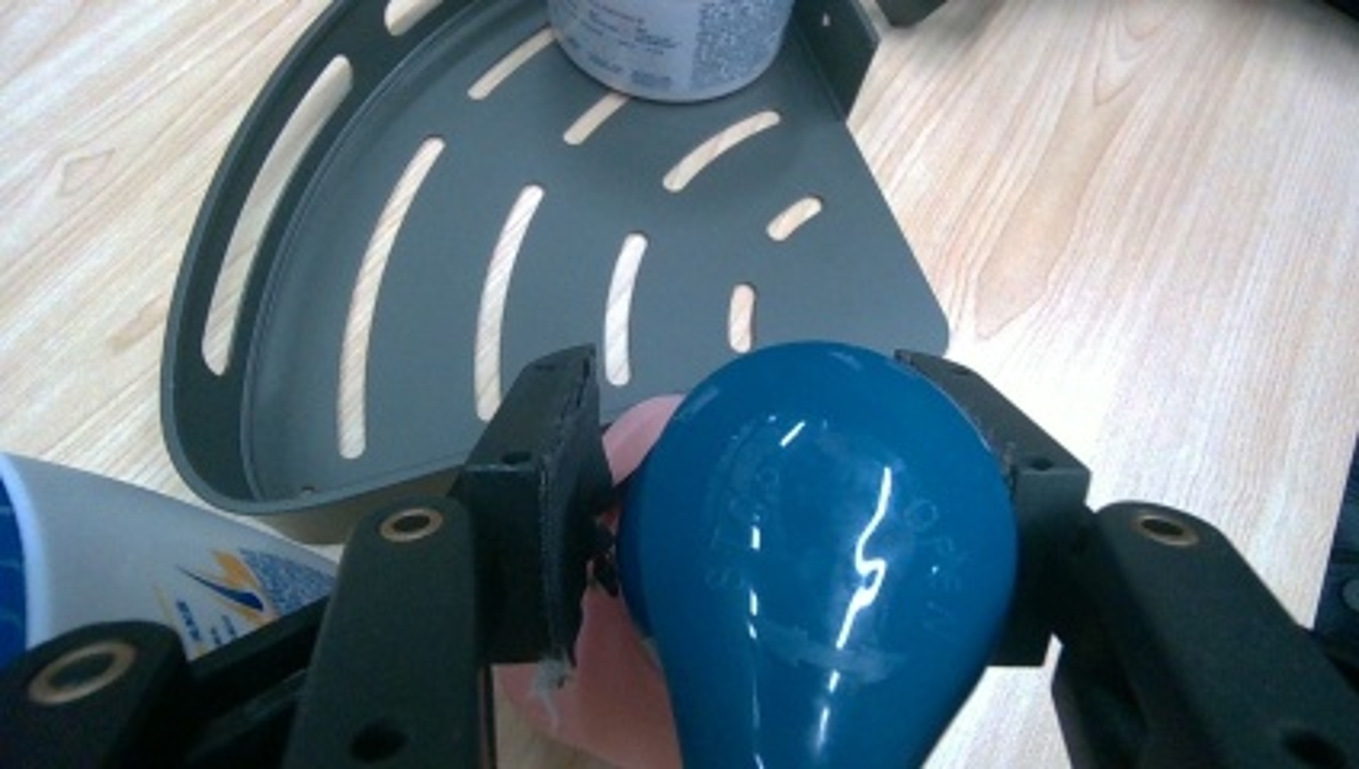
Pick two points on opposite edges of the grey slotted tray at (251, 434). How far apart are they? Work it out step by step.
Actual span ≈ 22.1 cm
Edge pixels: (175, 298), (844, 131)
Apparent span = sqrt((844 - 175)^2 + (298 - 131)^2) = 690 px
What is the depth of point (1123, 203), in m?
0.26
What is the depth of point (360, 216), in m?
0.23
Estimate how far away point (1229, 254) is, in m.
0.26
